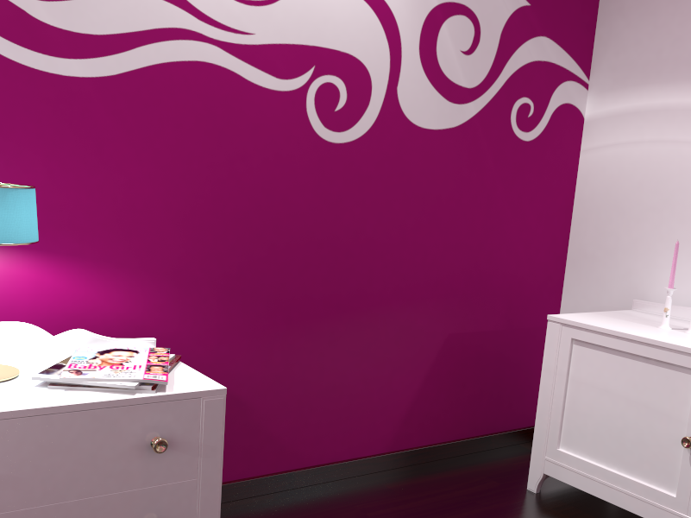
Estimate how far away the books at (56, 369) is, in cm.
176.1
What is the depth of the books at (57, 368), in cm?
174.3
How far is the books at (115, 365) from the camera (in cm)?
175.2
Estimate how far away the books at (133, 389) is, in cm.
175.2
